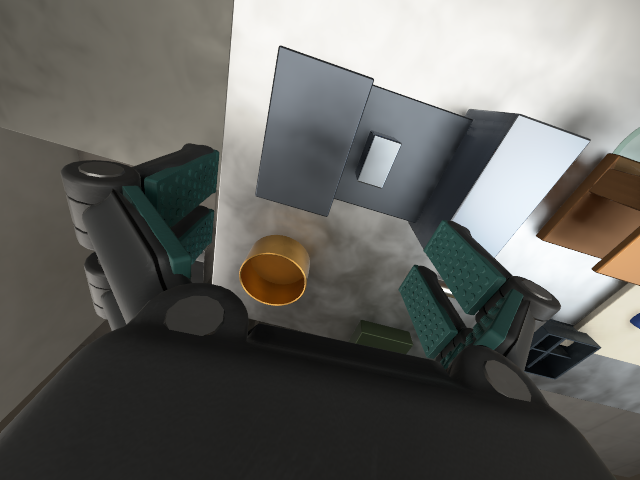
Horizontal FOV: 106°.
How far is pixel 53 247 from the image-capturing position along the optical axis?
4.056ft

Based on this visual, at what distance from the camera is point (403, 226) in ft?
1.161

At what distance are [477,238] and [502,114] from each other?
0.117 m

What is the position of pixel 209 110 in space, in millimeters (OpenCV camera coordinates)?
(-174, -204, 382)

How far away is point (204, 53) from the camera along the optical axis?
1.132ft

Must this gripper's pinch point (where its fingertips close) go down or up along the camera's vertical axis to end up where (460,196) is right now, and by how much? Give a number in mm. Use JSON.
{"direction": "up", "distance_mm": 39}

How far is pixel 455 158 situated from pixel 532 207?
3.48 inches

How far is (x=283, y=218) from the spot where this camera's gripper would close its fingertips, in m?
0.238

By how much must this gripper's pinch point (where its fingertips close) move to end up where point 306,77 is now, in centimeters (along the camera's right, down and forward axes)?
(-1.3, -12.7, 6.8)

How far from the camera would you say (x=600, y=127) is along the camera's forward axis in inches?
10.86

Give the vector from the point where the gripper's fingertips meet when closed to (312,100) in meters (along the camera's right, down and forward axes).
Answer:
(-0.008, -0.113, 0.076)

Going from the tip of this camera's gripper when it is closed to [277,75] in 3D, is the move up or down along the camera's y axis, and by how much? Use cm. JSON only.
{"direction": "up", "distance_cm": 12.9}

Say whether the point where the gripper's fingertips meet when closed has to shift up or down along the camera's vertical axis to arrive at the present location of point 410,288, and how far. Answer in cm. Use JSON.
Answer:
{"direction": "down", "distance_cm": 3.2}

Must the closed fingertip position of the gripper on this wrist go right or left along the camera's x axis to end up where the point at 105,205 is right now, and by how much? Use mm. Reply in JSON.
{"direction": "left", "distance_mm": 54}

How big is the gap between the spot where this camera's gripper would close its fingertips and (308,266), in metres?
0.254

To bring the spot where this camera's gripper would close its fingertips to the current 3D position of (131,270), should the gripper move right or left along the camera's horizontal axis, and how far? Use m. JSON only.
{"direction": "left", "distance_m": 0.038}

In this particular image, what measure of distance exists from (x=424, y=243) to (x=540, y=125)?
0.143m

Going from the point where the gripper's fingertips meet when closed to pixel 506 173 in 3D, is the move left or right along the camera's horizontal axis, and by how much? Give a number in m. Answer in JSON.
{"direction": "right", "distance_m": 0.168}

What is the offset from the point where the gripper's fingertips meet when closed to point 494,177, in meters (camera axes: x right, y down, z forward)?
(0.159, -0.053, 0.095)

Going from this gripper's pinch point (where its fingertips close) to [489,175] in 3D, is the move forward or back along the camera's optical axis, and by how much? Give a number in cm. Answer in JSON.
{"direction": "forward", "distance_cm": 9.4}
